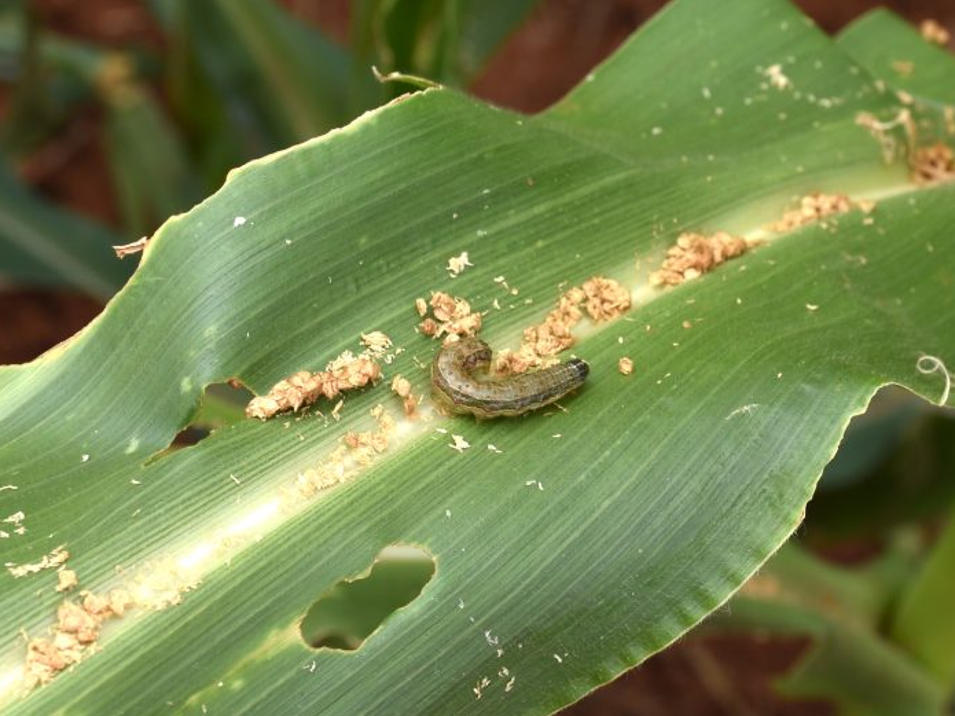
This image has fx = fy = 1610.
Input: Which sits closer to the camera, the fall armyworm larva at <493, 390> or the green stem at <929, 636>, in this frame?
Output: the fall armyworm larva
